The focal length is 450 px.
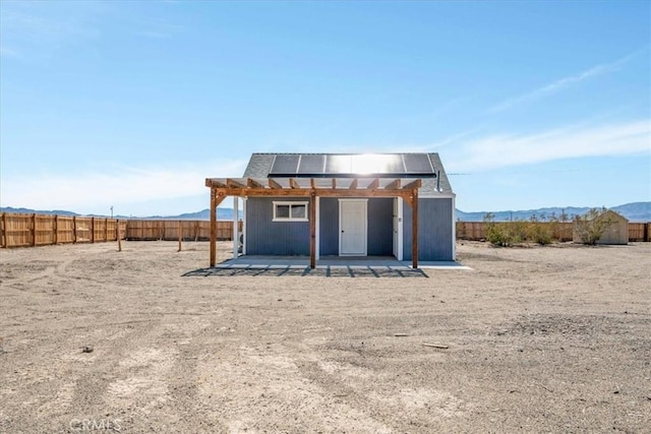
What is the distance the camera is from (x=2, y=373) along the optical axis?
3953 millimetres

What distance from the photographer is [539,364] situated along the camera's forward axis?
4316mm

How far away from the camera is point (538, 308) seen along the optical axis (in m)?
7.09

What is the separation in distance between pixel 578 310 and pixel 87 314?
24.2ft

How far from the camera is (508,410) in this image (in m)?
3.27

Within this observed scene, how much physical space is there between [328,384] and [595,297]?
6.69m

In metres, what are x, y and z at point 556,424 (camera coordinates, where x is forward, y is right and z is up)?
(3.04, 1.56, -1.40)

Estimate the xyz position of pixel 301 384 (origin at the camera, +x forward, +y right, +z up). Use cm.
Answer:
(376, -20, -140)

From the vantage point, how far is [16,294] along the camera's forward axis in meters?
8.25

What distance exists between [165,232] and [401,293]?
24.6 metres

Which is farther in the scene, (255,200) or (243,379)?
(255,200)

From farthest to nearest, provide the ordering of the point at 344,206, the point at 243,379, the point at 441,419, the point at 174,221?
the point at 174,221, the point at 344,206, the point at 243,379, the point at 441,419

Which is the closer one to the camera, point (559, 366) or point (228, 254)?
point (559, 366)

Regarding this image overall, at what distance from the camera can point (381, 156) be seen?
18547 mm

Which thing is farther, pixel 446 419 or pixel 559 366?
pixel 559 366

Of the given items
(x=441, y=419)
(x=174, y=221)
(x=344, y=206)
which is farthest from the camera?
(x=174, y=221)

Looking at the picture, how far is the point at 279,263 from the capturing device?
1341 centimetres

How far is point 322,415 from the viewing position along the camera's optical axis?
10.4 ft

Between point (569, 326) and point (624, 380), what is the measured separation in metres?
2.04

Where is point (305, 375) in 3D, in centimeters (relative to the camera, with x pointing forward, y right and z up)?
(398, -18, -140)

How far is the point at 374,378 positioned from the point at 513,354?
65.6 inches

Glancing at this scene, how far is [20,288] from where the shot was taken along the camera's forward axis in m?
9.01

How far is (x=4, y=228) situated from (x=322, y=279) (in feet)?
55.2
